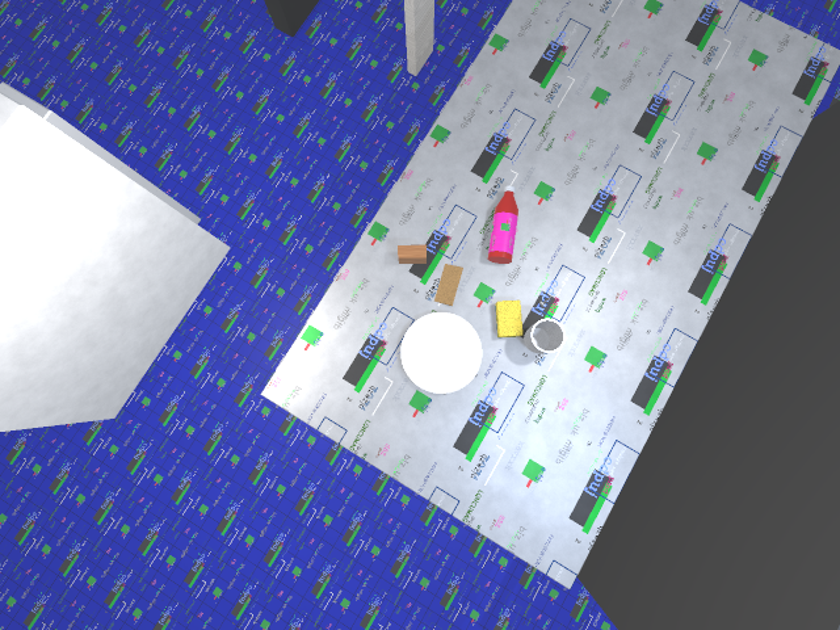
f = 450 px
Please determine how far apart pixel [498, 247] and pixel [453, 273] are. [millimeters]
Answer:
136
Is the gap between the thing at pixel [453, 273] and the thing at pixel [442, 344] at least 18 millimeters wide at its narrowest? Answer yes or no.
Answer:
yes
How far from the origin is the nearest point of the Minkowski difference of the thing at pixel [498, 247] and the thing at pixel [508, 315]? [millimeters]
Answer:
102
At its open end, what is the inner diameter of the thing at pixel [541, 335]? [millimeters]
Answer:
73
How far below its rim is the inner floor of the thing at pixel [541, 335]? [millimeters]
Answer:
102
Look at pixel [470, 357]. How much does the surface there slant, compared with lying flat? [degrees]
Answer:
22
